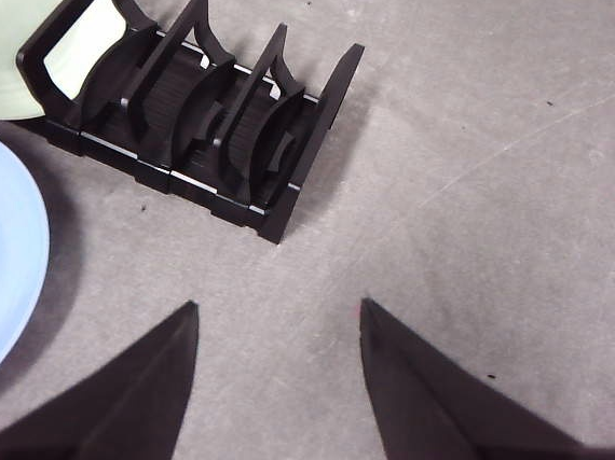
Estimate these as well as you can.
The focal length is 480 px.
Along the approach direction, how far is the rack seen at column 200, row 127 past the fingertips?
[1] 5.9 in
[2] 9.3 in
2
Please report the left/right offset of the rack seen at column 200, row 127 from the gripper.
[1] left: 2.2 in
[2] right: 2.2 in
1
